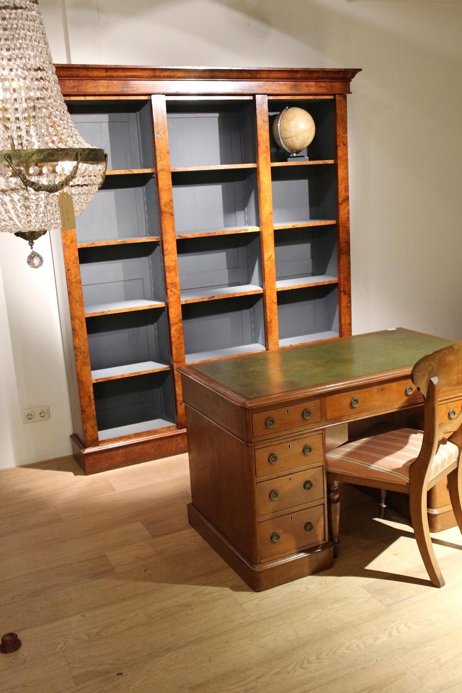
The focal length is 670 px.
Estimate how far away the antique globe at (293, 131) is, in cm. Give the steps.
Endpoints: (293, 106), (293, 156)
Real span ≈ 32.9 cm
Apparent span = 156 - 106 = 50 px
Distance = focal length · real span / apparent span = 670 · 32.9 / 50 = 440.9 cm
